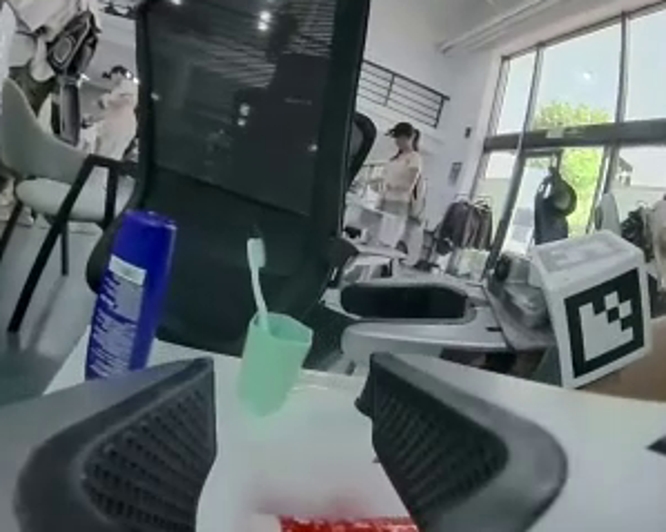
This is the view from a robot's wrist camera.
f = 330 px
Estimate how far from the lens the spot at (575, 41) is. [feet] Leave out the unit.
12.6

Which one is farther, camera-wise: the spot at (517, 245) or the spot at (337, 56)?
spot at (517, 245)

Which object has the greater depth, the spot at (94, 159) or the spot at (517, 50)?
spot at (517, 50)

please estimate depth for the spot at (589, 341)
[feet] Leave out the unit.
0.6

Depth to the spot at (517, 1), please. [feet] Leave out the unit.
13.8

distance from the spot at (517, 1) to the spot at (517, 50) in feet? Leave out the unit.
3.2

